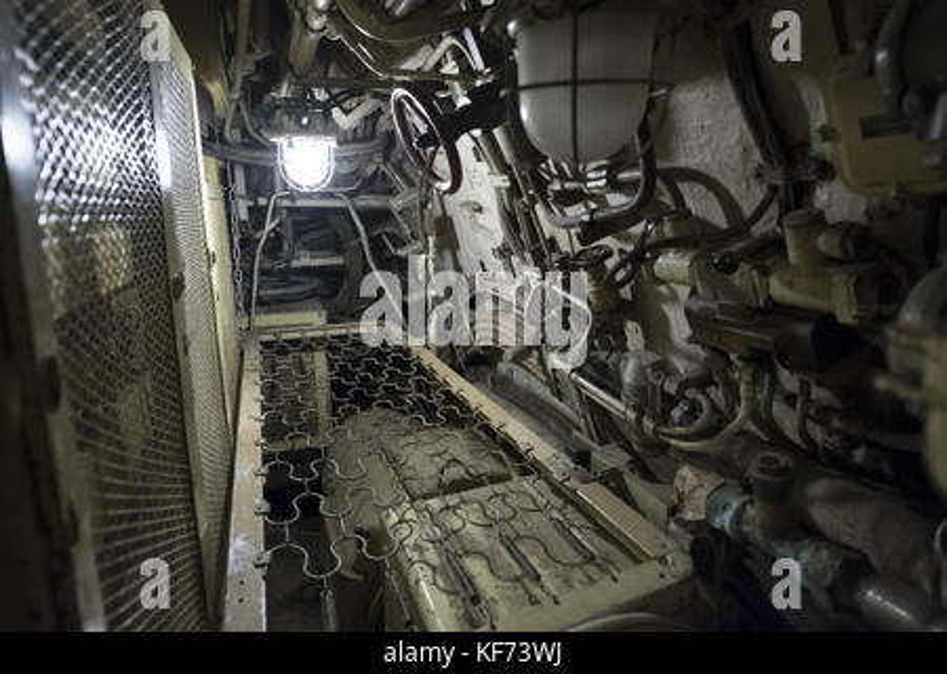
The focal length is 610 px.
Does the perforated metal panel at (194, 302) sit beyond the 300 centimetres mark from the camera? (yes/no)
no

Quick one: depth of the valve handwheel at (426, 137)? Round it.
120 centimetres

depth of the glowing light bulb at (308, 161)
Round it.
207 centimetres

Give me the depth of the spot at (36, 437). Round it.
58 centimetres

How much farther away does the spot at (712, 287) sit than the spot at (569, 47)? Round it.
19 centimetres

Checking: how far is the spot at (674, 561) from my camera right now? Round it.
98 centimetres

How far do you reckon the perforated metal panel at (194, 302) is from the glowing light bulb at (308, 161)? Round it.
102 centimetres

